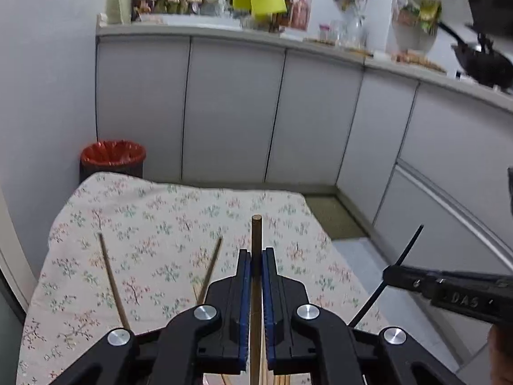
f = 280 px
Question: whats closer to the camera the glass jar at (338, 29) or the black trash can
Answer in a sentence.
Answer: The black trash can is closest.

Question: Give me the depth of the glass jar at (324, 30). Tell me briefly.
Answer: 148.7 centimetres, roughly.

